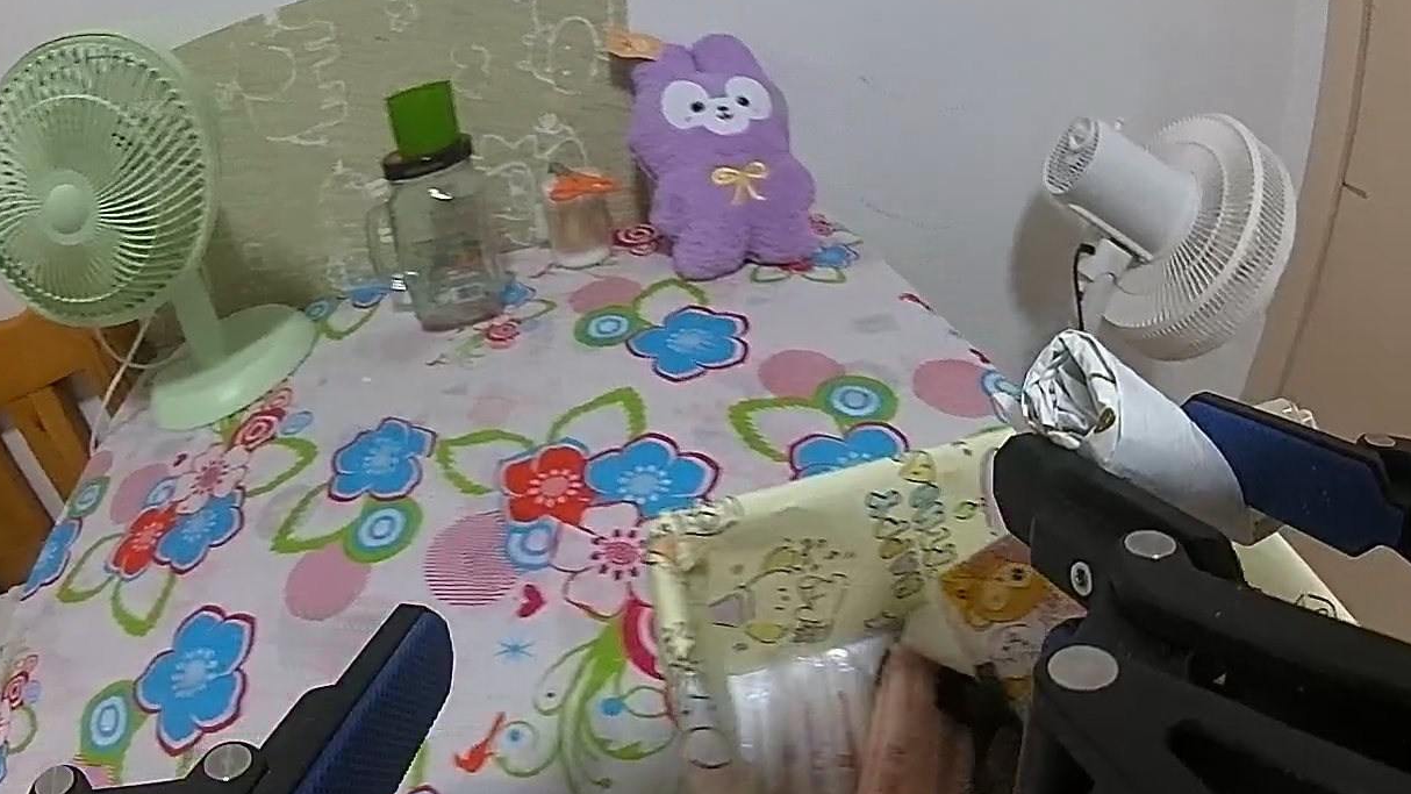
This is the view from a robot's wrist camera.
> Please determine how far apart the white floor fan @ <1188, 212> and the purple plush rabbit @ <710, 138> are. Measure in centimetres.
48.6
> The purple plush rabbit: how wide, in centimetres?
11.6
